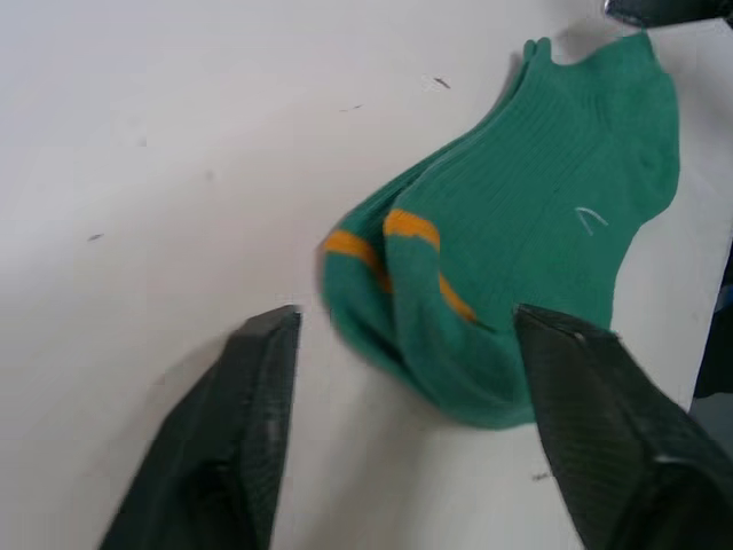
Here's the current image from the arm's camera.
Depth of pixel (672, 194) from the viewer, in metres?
Looks like 0.219 metres.

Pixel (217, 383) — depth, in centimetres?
It's 6.7 centimetres away.

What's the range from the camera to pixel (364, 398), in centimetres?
11.3 centimetres, roughly.

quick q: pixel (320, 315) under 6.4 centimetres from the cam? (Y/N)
N

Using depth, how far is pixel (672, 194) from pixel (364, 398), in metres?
My estimate is 0.197 metres.

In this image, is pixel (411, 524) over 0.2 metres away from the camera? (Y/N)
N

